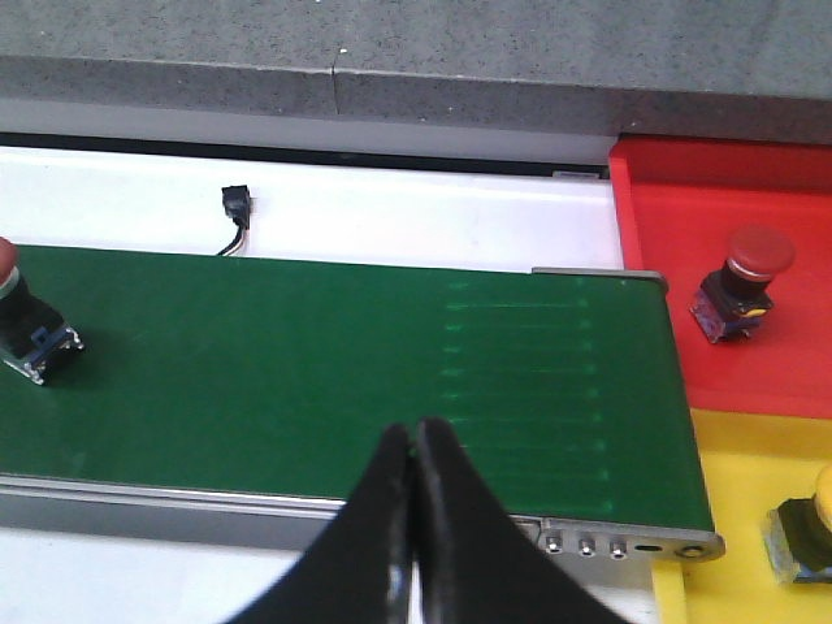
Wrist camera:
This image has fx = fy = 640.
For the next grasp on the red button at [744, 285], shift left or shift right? right
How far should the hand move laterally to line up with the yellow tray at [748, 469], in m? right 0.188 m
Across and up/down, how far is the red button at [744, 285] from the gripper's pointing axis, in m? right 0.196 m, then down 0.059 m
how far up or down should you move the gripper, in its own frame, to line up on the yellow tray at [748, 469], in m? down 0.152 m
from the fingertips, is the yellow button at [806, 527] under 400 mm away yep
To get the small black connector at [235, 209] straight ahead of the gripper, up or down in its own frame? down
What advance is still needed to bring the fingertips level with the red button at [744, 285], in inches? around 10.7 in
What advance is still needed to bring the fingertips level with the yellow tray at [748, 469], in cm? around 21.6 cm
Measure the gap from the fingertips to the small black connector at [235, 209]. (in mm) around 427 mm
